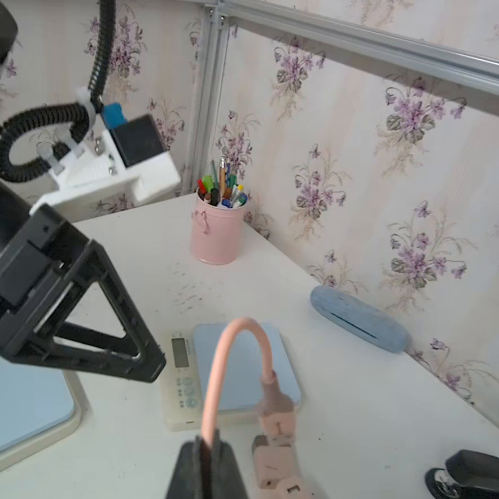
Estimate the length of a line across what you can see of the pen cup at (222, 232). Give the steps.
Real span ≈ 9.2 cm
Opposite edges: (192, 227), (241, 236)
Span in the image = √((241 − 192)² + (236 − 227)²) = 50 px
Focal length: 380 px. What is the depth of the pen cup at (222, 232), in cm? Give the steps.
Depth = focal length × real span / span in the image = 380 × 9.2 / 50 = 69.9 cm
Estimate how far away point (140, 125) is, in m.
0.236
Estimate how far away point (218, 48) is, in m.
0.791
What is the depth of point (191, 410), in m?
0.455
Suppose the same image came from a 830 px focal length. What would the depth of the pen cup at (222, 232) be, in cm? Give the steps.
Depth = focal length × real span / span in the image = 830 × 9.2 / 50 = 152.7 cm
